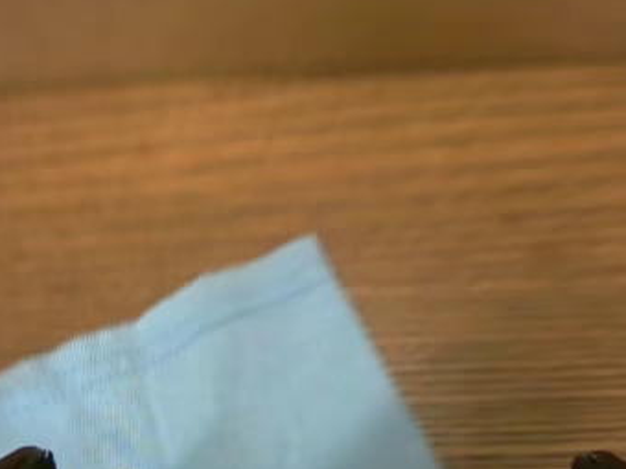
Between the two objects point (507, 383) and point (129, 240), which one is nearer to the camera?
point (507, 383)

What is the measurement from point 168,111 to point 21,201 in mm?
57

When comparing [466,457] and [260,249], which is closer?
[466,457]

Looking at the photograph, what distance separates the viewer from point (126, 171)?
0.199 m

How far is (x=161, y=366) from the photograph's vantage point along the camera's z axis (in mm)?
161

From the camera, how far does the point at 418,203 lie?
189 millimetres

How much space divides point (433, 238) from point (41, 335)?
12.0 centimetres

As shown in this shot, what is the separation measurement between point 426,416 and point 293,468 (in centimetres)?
3.8

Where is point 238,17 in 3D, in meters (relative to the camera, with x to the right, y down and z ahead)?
(-0.024, -0.070, 0.195)

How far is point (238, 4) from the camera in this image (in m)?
0.191

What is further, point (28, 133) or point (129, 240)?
point (28, 133)

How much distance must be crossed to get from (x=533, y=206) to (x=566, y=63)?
0.061m

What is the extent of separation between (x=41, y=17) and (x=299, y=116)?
0.291 feet

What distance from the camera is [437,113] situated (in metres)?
0.205

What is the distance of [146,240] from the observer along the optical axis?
187 mm

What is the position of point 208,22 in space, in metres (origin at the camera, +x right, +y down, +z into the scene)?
(-0.034, -0.069, 0.197)

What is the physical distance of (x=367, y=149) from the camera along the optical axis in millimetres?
199

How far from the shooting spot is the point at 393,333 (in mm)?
169

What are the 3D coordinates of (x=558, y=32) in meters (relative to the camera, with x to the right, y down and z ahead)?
(0.083, -0.068, 0.204)

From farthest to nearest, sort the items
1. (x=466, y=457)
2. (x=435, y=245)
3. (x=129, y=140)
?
(x=129, y=140) → (x=435, y=245) → (x=466, y=457)

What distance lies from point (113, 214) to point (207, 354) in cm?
6.0

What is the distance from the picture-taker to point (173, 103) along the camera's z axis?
0.211m

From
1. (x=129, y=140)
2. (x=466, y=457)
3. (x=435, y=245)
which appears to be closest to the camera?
(x=466, y=457)
